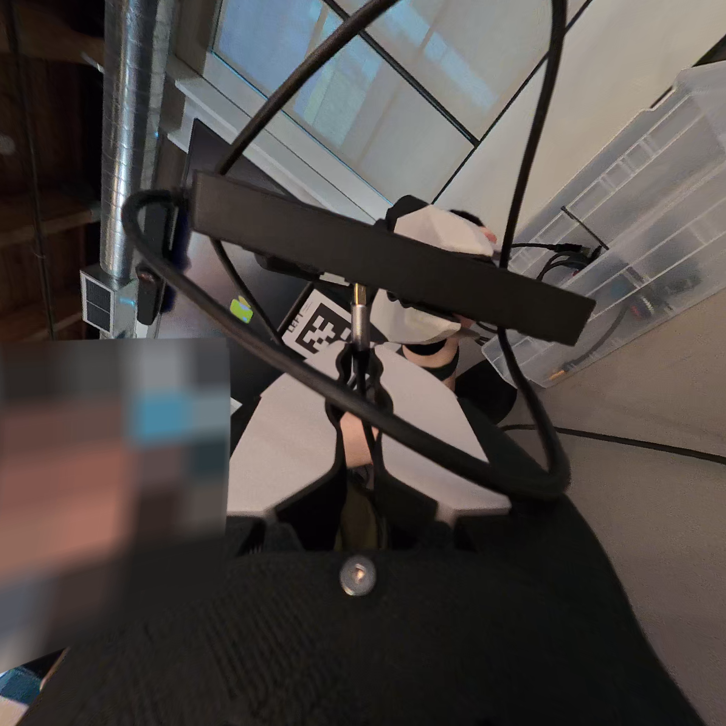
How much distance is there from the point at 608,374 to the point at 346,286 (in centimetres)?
27.2

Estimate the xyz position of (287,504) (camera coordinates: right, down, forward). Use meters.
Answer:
(-0.016, 0.030, 0.065)

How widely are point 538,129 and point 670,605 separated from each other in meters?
0.269

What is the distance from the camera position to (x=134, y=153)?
215.8 centimetres

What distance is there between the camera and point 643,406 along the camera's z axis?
257mm

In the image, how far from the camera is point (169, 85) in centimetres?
224.0

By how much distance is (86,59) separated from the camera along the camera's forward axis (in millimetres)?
1940

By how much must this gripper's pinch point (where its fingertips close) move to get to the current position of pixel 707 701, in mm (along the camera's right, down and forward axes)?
(173, 176, 7)

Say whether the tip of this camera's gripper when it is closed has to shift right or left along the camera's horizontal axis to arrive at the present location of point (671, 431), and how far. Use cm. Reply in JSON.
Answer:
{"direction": "right", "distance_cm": 23.5}

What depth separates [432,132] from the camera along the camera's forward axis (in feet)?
7.568

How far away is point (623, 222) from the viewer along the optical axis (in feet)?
1.285

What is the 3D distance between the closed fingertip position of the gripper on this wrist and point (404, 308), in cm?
3.5

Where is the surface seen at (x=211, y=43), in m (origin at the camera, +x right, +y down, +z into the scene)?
(-1.121, -2.370, 2.261)

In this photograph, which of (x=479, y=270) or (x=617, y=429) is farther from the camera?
(x=617, y=429)

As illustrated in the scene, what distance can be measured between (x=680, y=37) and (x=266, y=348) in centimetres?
307.1

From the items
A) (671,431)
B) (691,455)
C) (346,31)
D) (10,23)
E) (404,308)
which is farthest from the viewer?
(10,23)

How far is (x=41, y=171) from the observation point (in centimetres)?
236.8

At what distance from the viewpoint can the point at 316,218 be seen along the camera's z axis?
0.114 metres

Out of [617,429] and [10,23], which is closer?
[617,429]

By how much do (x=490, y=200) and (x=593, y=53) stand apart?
0.902m

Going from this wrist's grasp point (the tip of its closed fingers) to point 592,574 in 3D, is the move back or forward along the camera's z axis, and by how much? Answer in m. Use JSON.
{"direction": "back", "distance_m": 0.091}

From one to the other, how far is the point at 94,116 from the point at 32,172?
2.985 ft

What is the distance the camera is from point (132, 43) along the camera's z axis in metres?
1.748

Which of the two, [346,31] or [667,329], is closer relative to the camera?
[346,31]

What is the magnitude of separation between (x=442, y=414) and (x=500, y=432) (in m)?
0.016

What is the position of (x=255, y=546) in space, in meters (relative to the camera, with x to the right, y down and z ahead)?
(-0.021, 0.037, 0.061)

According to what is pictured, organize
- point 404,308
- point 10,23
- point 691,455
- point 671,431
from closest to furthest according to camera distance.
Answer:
point 404,308 < point 691,455 < point 671,431 < point 10,23
